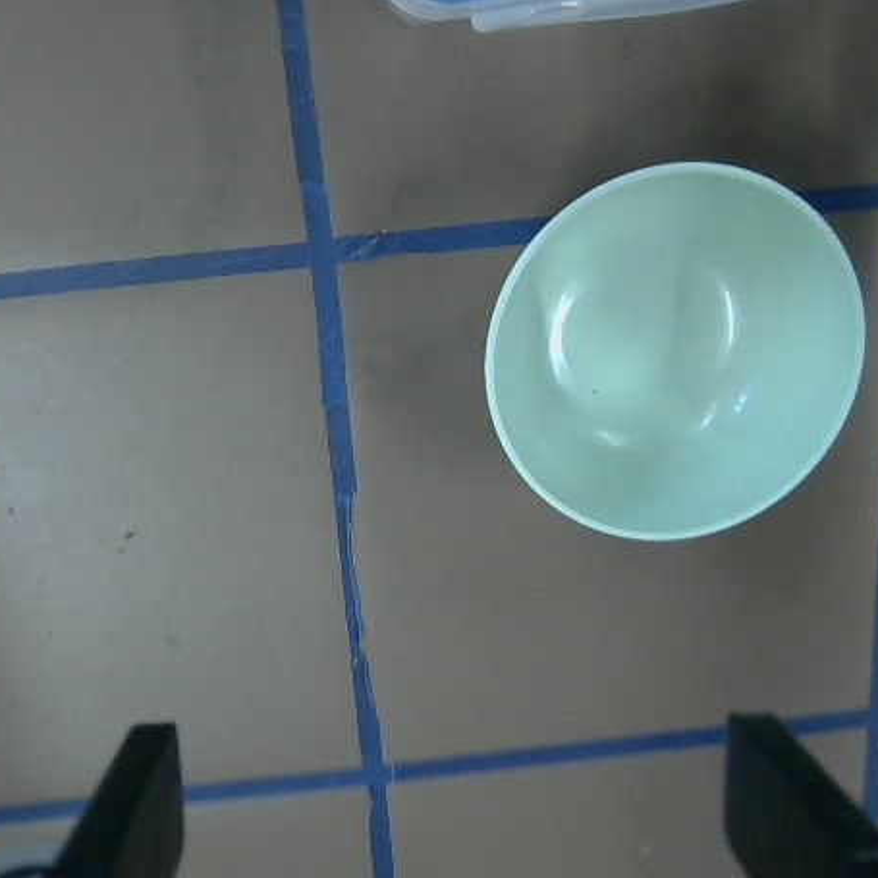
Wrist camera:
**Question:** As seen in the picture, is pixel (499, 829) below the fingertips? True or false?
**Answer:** True

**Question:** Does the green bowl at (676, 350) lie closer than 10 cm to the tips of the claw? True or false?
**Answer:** False

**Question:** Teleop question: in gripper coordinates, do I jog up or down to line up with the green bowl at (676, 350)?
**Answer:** Up

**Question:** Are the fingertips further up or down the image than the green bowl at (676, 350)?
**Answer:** Down

